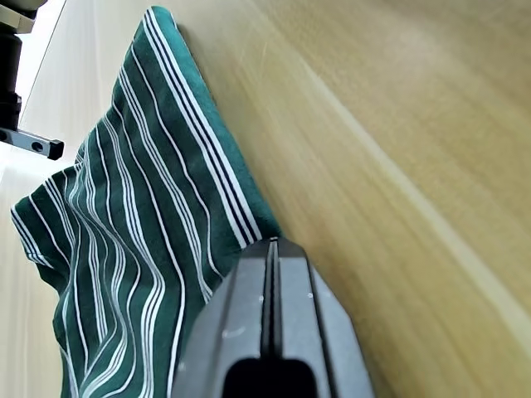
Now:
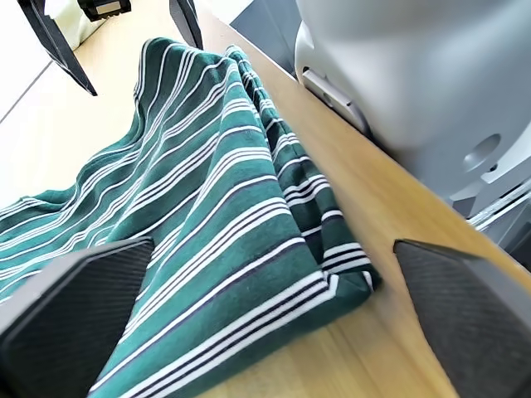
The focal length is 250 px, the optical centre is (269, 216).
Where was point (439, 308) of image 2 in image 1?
on the gripper
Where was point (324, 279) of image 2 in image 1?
moved
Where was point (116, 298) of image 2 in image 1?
on the gripper
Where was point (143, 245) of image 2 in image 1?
moved
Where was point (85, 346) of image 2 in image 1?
on the gripper
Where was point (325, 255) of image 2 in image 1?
moved
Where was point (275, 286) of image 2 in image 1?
moved
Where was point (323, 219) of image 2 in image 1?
moved
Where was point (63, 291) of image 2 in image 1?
on the gripper
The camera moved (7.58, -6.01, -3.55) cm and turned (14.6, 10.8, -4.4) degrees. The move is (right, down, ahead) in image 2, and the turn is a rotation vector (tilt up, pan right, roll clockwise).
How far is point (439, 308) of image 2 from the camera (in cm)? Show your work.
Match in image 1: it moves with the camera, so can't triangulate
Depth by eye ≈ 6.1 cm
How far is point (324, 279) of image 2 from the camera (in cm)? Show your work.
Match in image 1: it moved, so can't triangulate
Depth by eye ≈ 7.4 cm
